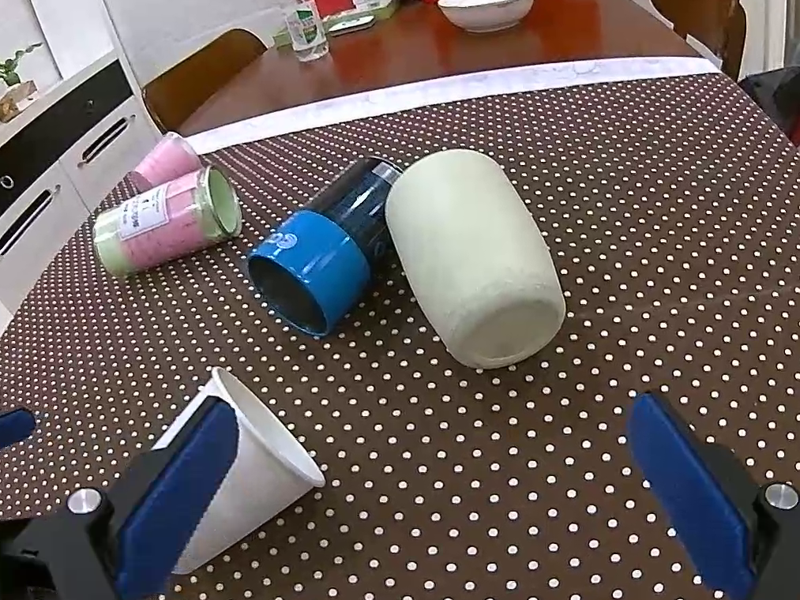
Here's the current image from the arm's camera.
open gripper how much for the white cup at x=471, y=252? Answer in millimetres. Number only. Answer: 70
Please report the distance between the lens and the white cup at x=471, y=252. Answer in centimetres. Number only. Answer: 22.6
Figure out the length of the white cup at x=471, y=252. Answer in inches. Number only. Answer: 4.8
